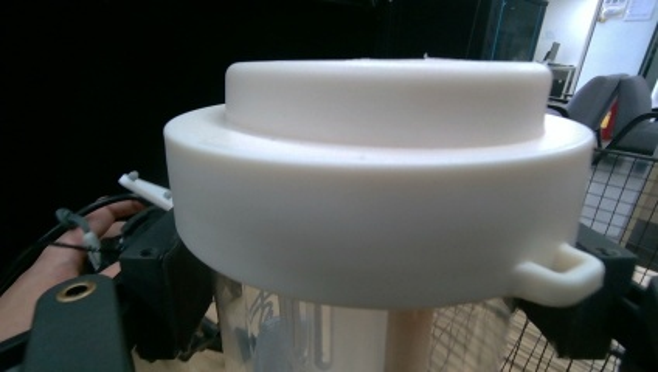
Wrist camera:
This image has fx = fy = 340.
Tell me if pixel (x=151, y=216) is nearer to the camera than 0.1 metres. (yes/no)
no
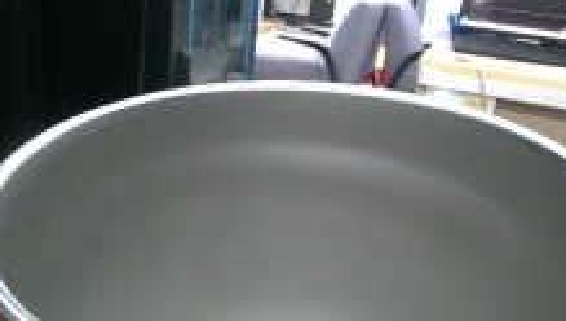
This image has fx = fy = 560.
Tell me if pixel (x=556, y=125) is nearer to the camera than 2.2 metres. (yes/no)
yes
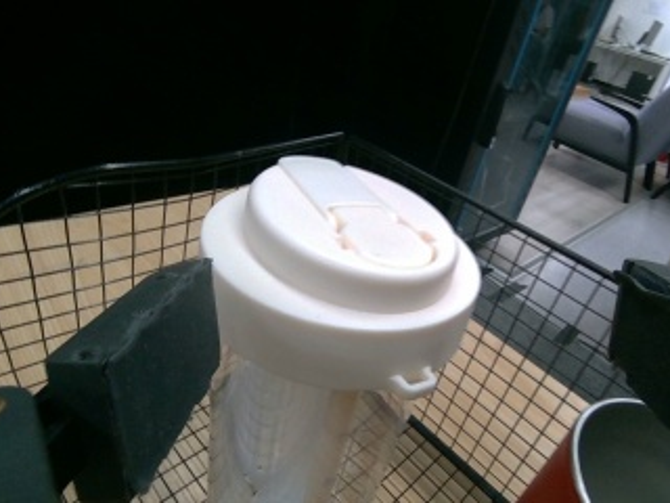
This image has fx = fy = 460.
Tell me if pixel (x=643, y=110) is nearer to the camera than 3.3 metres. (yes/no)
yes
